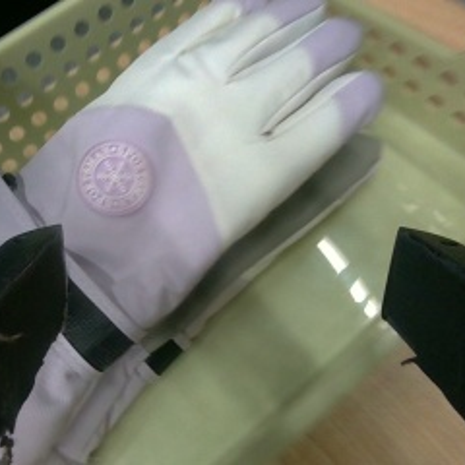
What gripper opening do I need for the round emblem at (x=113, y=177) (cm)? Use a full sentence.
The width across the round emblem at (x=113, y=177) works out to 2.9 centimeters.
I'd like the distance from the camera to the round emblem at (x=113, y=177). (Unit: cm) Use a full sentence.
Relative to the camera, the round emblem at (x=113, y=177) sits at a depth of 16.4 centimeters.
